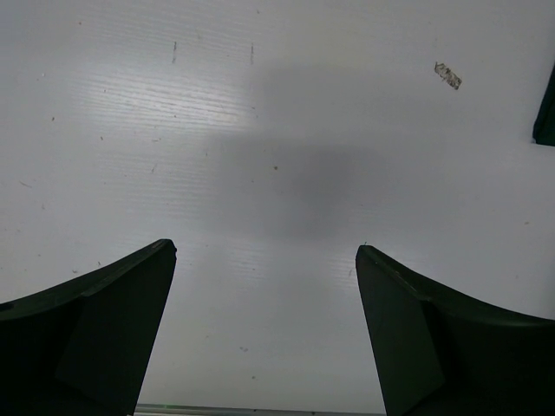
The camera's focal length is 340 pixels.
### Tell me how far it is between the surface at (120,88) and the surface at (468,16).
30.1 centimetres

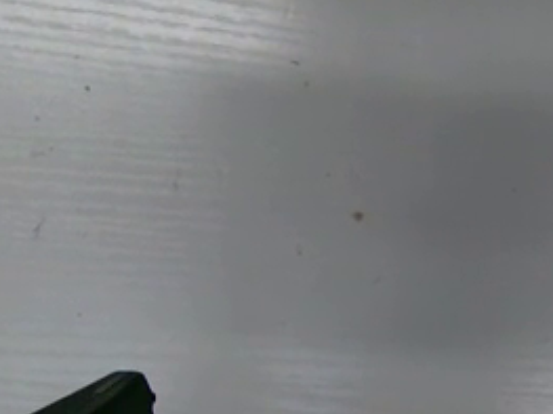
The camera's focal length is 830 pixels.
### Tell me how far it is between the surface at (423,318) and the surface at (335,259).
4.0 centimetres

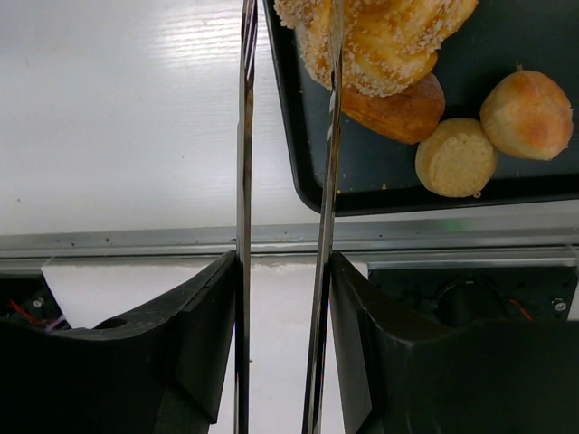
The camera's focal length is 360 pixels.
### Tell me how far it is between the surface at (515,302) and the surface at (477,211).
11.0 centimetres

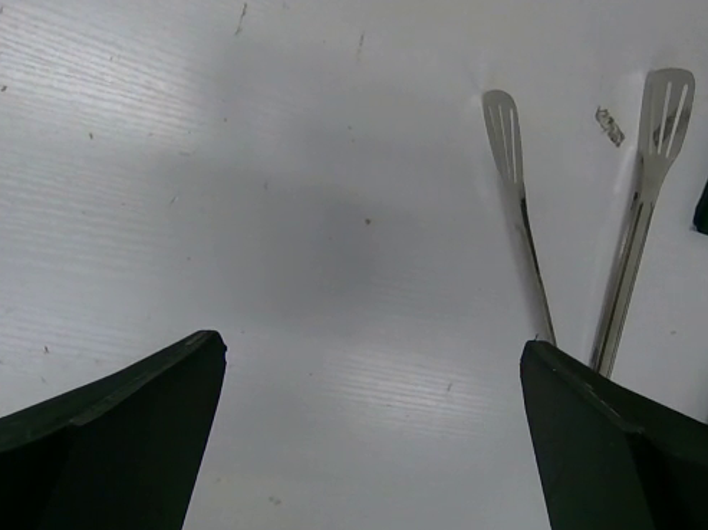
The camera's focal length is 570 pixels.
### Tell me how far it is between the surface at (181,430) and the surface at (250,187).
21.6 centimetres

